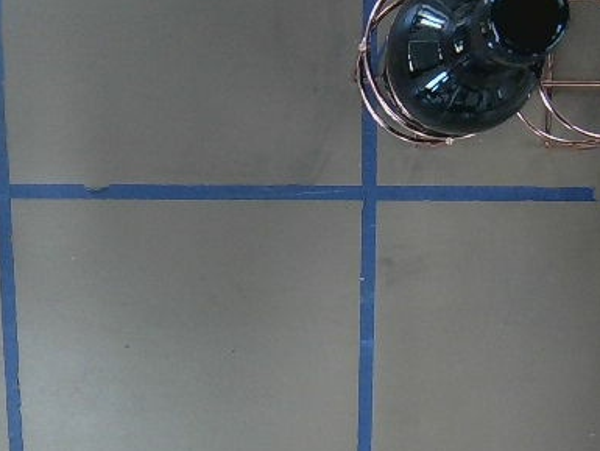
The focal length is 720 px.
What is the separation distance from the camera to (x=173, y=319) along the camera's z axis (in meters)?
0.501

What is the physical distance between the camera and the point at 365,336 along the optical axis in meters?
0.496

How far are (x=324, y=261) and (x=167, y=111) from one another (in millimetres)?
144

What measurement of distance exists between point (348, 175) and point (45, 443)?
28.3cm

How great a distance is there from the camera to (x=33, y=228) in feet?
1.640

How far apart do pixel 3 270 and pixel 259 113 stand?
0.203 metres

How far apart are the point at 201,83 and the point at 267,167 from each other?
6.9cm

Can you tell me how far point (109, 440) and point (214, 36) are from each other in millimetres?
286

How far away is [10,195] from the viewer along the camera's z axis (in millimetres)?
499

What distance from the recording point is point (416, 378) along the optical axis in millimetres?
496

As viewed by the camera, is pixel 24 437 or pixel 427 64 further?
pixel 24 437

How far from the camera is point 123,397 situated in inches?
19.91

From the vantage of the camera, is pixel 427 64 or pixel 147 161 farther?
pixel 147 161

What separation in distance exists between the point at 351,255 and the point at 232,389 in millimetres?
126

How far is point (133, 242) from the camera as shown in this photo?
498 mm

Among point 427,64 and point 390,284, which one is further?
point 390,284

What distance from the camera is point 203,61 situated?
487 mm

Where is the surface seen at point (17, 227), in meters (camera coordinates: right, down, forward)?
(-0.189, 0.002, 0.500)

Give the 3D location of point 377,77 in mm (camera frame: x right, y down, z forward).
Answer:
(46, -87, 430)

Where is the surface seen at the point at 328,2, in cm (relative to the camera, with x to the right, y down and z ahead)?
(1.9, -14.5, 48.1)

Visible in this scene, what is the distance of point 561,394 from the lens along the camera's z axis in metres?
0.493
